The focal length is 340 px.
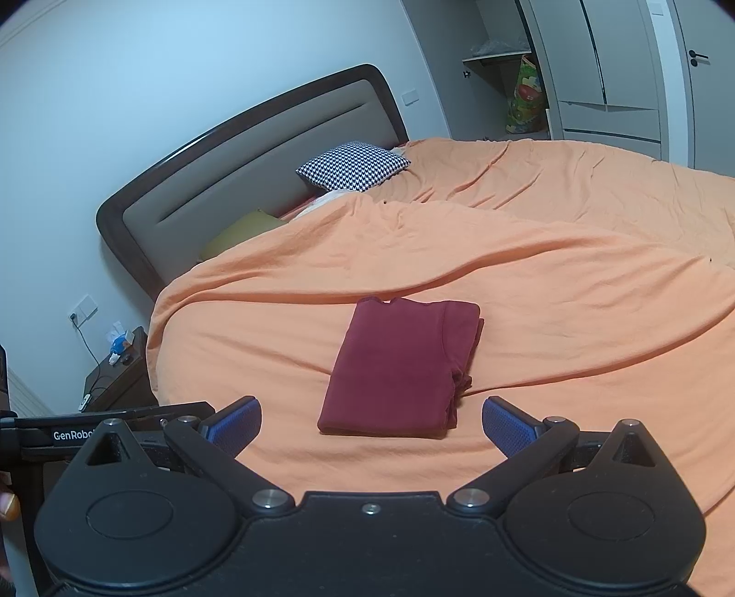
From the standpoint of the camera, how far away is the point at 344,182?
5.182 feet

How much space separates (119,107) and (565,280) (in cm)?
201.2

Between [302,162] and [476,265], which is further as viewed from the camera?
[302,162]

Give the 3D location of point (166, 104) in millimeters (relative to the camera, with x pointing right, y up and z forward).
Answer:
(-1088, 1105, 1296)

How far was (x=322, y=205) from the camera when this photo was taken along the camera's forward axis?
3.290 ft

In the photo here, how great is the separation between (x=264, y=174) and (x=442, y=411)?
1.614 metres

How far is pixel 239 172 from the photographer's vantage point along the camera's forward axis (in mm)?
1548

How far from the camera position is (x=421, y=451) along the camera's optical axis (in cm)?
41.1

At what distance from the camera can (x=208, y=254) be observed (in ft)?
4.794

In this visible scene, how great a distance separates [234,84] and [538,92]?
2269 mm

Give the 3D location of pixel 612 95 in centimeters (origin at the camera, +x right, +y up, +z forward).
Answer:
(164.5, 154.7, 160.0)

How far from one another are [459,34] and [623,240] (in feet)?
9.546

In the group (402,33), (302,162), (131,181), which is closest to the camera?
(131,181)

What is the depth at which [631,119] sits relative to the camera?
1.618 meters

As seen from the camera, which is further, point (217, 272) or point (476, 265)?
point (217, 272)

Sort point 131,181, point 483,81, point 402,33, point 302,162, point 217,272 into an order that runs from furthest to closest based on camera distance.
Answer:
point 483,81 → point 402,33 → point 302,162 → point 131,181 → point 217,272

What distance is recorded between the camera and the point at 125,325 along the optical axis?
1478 mm

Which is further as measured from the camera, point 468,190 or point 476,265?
point 468,190

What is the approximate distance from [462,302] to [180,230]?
1458 mm

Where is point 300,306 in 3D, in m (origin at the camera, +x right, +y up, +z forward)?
(-0.155, 0.022, 0.701)

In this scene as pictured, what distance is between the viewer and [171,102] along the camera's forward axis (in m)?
1.306

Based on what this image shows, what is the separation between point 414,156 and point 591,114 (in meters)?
1.510

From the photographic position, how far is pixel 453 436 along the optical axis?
0.410 meters
